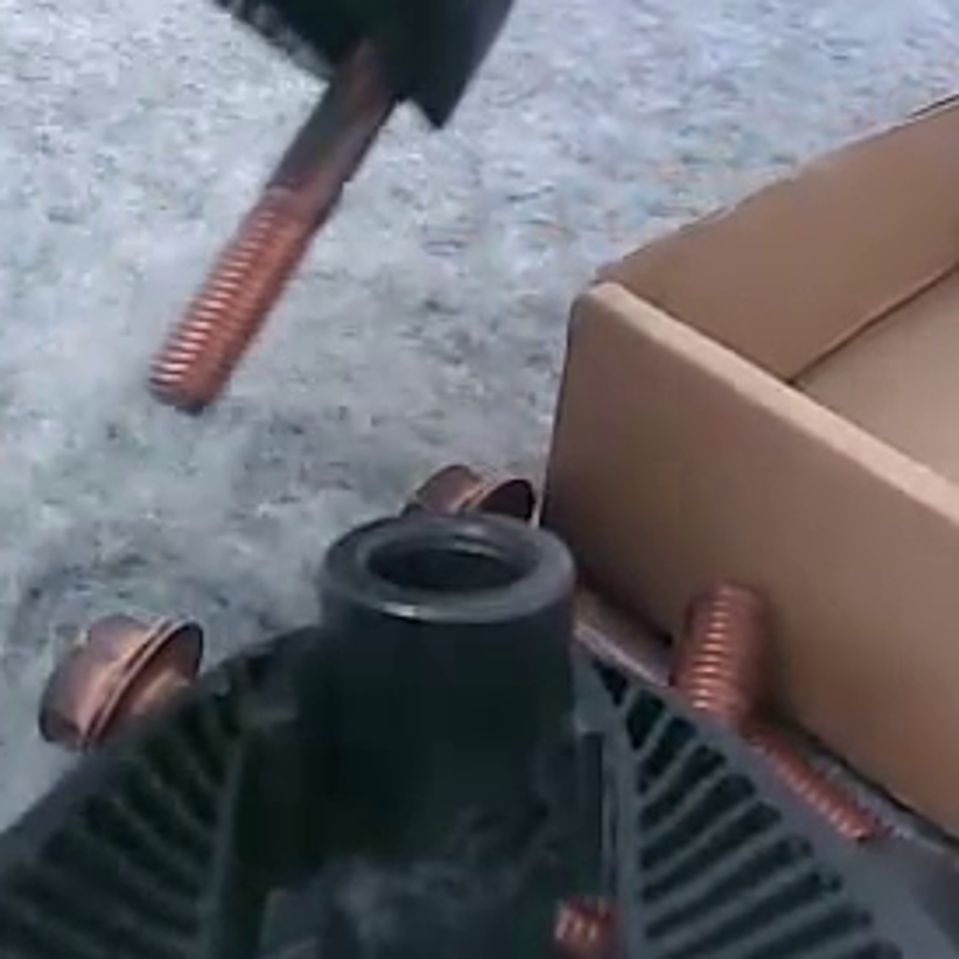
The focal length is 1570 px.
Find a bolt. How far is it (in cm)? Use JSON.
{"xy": [127, 666], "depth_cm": 16.4}
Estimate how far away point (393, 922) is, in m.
0.111
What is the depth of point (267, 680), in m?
0.111
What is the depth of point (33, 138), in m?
0.273
